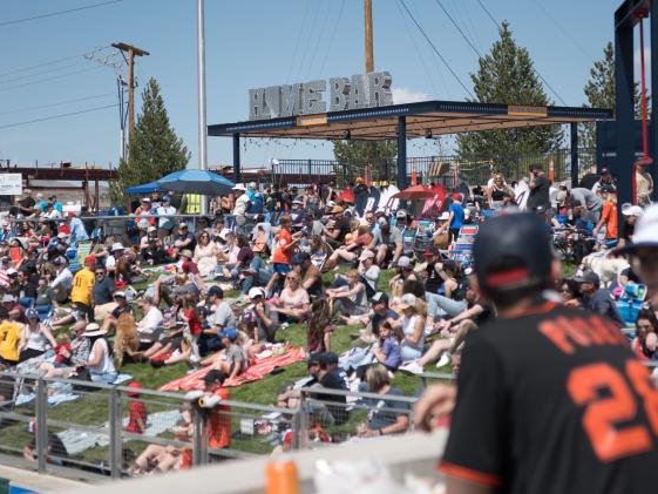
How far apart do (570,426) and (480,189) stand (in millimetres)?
22840

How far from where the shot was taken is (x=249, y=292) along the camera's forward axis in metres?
16.8

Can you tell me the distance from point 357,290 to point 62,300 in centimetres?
865

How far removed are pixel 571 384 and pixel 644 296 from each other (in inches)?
406

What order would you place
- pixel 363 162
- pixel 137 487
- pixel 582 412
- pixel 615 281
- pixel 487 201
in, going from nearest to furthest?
pixel 582 412
pixel 137 487
pixel 615 281
pixel 487 201
pixel 363 162

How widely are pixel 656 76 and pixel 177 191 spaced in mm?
18216

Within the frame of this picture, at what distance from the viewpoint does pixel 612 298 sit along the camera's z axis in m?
11.8

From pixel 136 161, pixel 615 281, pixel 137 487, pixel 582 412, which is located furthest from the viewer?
pixel 136 161

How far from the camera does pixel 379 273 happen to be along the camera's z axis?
16.7 meters

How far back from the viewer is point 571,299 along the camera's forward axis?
1114 cm

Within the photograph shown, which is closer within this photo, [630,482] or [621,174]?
[630,482]

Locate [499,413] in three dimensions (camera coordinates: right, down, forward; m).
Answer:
(0.40, 0.39, 2.24)

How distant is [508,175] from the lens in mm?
29184

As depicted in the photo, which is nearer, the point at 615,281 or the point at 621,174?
the point at 621,174

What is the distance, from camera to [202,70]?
27967mm

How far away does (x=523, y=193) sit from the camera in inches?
697

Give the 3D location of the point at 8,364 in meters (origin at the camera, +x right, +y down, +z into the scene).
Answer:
(-5.53, 2.03, 16.52)

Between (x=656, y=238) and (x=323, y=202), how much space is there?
76.8 feet

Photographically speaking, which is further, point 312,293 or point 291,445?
point 312,293

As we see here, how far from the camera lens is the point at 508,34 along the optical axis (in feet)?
138

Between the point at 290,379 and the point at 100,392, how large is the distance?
120 inches

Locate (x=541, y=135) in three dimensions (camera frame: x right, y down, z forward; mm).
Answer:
(9607, -5042, 42888)

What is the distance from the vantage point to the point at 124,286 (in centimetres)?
2034
